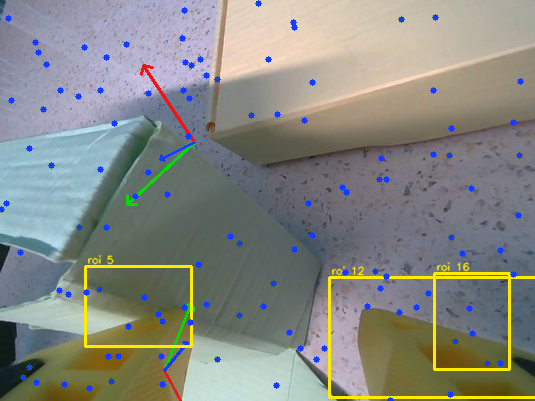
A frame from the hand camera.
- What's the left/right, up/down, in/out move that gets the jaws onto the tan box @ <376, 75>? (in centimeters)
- It needs 3.3 centimetres right, 6.3 centimetres up and 4.5 centimetres forward.
